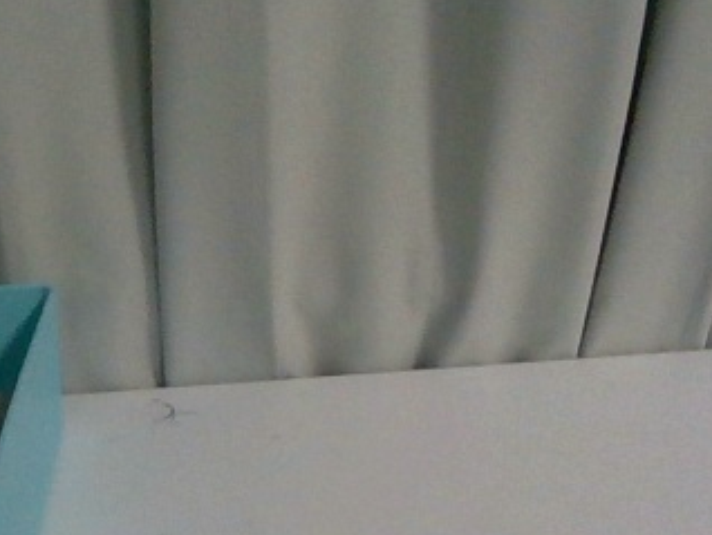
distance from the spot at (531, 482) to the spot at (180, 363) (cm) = 27
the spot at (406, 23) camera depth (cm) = 59
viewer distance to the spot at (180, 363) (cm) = 66
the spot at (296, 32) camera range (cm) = 57
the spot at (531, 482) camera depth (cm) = 57
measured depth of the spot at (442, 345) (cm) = 70
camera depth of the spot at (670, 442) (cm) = 62
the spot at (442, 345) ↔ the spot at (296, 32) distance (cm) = 26
